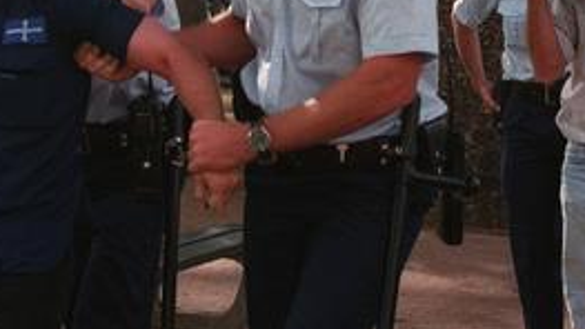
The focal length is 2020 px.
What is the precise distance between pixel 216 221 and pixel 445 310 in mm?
2827

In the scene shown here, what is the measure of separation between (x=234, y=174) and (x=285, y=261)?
17.7 inches

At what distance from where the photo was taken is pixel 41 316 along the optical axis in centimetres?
484

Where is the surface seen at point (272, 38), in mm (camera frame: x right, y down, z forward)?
(-48, -299, 4800)

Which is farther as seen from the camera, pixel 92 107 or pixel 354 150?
pixel 92 107

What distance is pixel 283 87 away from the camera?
478 cm

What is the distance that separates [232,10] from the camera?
16.5 feet

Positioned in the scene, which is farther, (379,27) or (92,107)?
(92,107)

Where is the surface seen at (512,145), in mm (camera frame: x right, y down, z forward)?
(848, -73, 7771)

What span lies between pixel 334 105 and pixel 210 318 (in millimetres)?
4530

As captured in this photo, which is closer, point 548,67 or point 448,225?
point 448,225

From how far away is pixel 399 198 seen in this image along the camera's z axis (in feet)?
15.3

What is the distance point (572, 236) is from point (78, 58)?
2.34 m

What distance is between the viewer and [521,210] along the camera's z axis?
7756mm

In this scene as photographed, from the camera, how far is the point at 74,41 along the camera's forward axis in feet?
15.9

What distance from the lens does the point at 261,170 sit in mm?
4836

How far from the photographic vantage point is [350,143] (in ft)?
15.4

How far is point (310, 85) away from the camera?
188 inches

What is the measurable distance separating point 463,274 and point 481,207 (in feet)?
6.24

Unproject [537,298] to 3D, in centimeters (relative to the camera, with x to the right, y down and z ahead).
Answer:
(94, 52, 779)

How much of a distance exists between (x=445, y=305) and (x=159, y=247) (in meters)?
4.34
